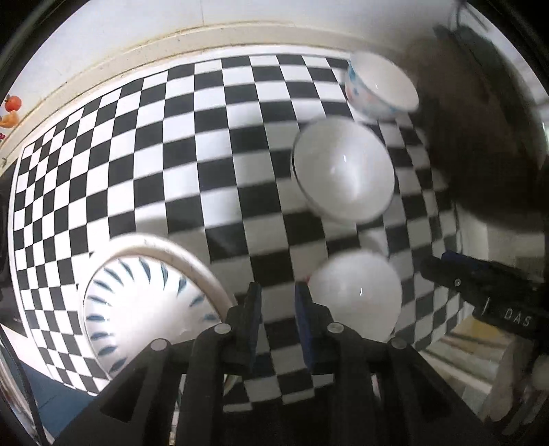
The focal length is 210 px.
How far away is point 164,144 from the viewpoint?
231 mm

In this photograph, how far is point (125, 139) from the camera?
0.22m

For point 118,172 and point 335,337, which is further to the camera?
point 118,172

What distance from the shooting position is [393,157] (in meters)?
0.28

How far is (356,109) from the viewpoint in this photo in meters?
0.28

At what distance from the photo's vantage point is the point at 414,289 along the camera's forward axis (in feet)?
0.91

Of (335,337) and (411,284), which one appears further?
(411,284)

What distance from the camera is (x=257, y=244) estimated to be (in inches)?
9.50

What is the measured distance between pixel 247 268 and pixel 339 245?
0.12 m

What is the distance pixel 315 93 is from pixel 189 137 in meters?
0.20

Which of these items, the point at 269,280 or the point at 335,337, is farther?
the point at 269,280

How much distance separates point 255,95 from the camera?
25.4cm

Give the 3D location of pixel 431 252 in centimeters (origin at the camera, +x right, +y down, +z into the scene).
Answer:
(27.1, 3.4, 28.5)

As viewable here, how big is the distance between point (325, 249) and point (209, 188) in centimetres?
16.0

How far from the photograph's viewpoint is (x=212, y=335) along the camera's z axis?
0.07 metres

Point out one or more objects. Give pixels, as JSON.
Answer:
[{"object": "white wall", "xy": [171, 20]}, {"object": "small white bowl", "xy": [357, 294]}, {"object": "flowered bowl", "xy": [381, 87]}]

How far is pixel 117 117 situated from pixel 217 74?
173 millimetres

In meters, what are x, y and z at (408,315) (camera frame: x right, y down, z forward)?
(0.220, 0.136, 0.273)
